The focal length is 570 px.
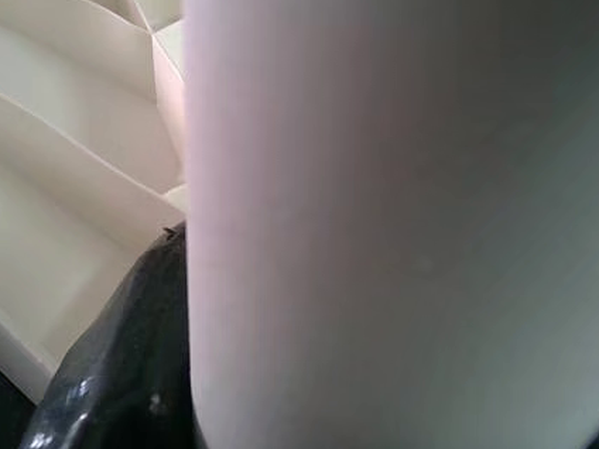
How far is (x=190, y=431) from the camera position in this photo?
0.200ft

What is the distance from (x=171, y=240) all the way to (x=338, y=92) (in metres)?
0.04

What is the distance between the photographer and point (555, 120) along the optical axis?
44mm

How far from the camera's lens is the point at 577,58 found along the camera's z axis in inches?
1.60

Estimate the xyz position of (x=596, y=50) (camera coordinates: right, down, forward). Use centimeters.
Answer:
(2.1, -1.3, 4.0)

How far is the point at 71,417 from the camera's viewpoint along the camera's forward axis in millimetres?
57

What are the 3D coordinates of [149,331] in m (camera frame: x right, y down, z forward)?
(-0.016, 0.011, 0.061)

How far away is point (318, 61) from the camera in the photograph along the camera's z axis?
45 mm

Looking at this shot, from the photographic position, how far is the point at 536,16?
3.9cm

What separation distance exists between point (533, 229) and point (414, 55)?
0.061 feet

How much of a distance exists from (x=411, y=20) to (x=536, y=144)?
0.046ft

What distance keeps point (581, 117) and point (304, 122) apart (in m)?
0.02

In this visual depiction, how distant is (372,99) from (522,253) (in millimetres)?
19

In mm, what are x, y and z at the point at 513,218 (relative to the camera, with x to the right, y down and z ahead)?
(18, -1, 49)

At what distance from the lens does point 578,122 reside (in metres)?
0.04

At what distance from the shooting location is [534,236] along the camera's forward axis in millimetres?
50

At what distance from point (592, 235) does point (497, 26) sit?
0.070 ft

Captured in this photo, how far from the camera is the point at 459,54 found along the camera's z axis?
0.04m
